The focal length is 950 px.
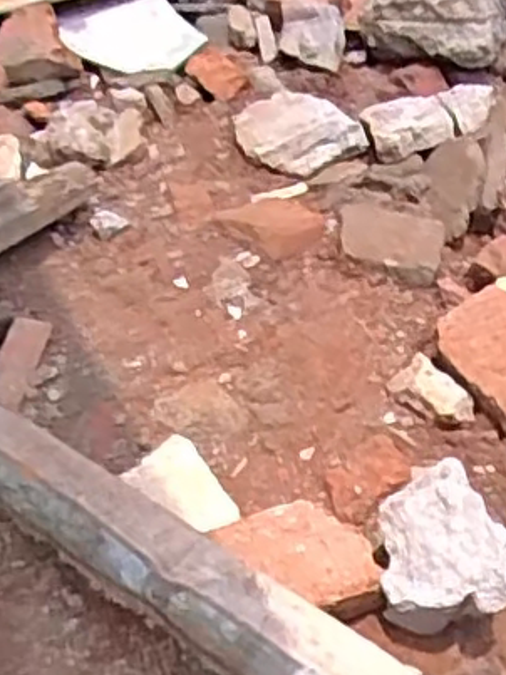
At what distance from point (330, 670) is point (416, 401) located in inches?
10.52

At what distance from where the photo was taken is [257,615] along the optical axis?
584 millimetres

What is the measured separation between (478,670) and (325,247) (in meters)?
0.398

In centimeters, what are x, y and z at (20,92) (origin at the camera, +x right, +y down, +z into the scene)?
(-25.8, -27.2, 105.2)

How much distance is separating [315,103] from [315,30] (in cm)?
11.0

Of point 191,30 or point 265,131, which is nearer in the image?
point 265,131

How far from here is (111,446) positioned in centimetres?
75.9

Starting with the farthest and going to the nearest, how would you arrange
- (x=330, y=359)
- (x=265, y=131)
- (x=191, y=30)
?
(x=191, y=30)
(x=265, y=131)
(x=330, y=359)

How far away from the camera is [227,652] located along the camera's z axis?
0.586 meters

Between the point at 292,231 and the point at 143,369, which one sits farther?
the point at 292,231

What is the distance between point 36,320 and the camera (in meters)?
0.820

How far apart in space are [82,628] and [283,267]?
1.184 feet

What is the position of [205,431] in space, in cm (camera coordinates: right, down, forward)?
(-3.9, 7.6, 77.6)

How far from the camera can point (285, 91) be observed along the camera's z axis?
1.026m

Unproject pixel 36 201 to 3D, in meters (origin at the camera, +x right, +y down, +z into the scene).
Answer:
(-0.190, -0.119, 0.832)

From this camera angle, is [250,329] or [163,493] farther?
[250,329]

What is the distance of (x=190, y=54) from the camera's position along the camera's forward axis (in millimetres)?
1092

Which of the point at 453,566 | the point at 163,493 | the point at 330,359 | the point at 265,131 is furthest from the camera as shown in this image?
the point at 265,131

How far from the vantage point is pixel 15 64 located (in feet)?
3.492

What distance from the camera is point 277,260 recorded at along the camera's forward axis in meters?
0.872

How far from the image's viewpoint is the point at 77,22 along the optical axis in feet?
3.692

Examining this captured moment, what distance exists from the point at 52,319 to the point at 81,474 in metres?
0.198

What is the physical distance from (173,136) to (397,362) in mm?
371
